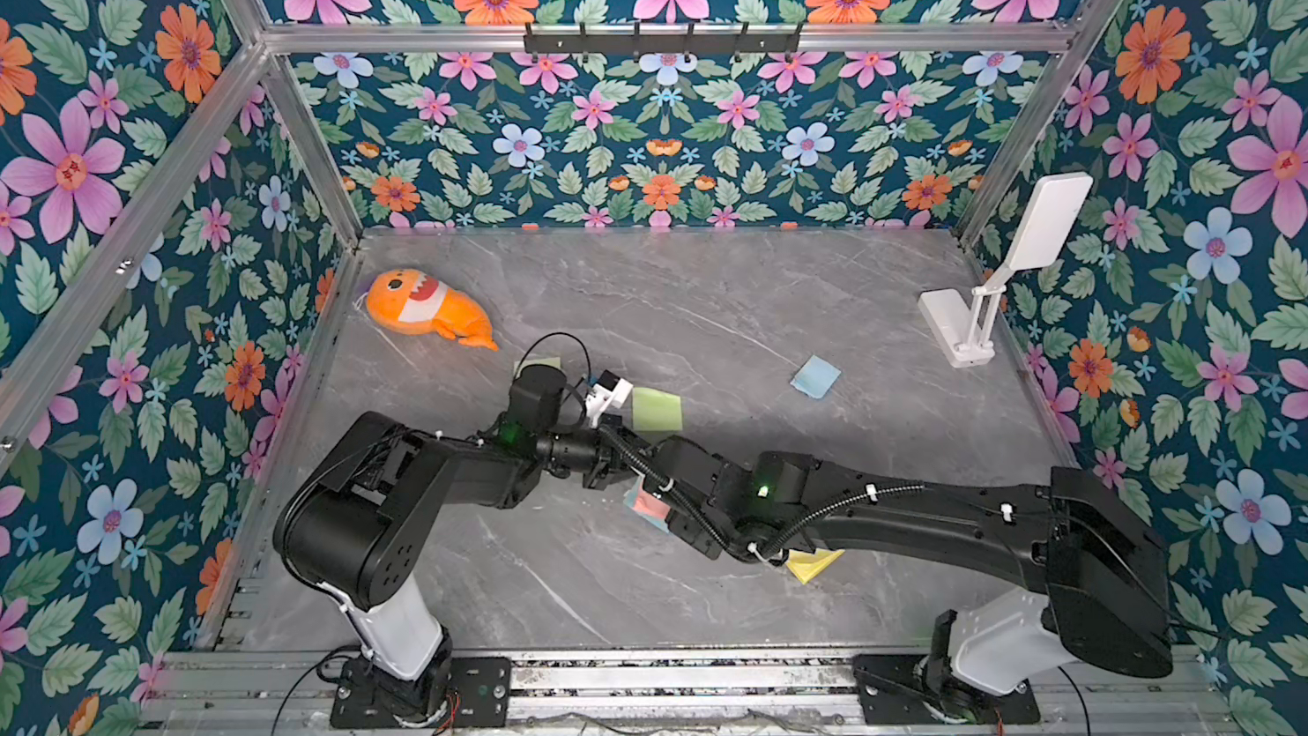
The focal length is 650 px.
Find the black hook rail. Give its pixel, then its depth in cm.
(583, 43), 94.0 cm
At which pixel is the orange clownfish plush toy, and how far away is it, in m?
(412, 301), 1.017 m
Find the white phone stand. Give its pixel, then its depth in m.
(973, 343), 1.028 m
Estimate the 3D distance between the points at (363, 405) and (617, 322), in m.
0.423
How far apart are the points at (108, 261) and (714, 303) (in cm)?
82.8
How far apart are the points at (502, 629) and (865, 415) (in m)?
0.595
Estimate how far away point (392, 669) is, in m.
0.615
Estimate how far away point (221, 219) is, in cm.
89.7
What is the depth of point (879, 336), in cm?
108.0
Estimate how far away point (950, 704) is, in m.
0.651
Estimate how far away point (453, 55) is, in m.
0.986
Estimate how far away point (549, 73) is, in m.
1.018
